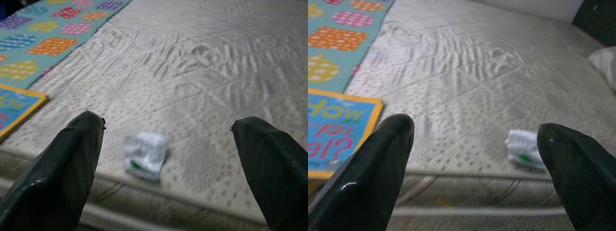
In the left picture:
Prompt: For a two-finger grasp, how wide is the crumpled white wrapper at (x=146, y=154)? (Unit: centimeters)
Response: 7.5

Prompt: How far is the crumpled white wrapper at (x=146, y=154) from where the picture was taken? (Unit: centimeters)
Response: 32.0

Prompt: How far off is the grey mattress at (x=202, y=92) from the crumpled white wrapper at (x=146, y=154)? (Unit: centimeters)
Response: 24.2

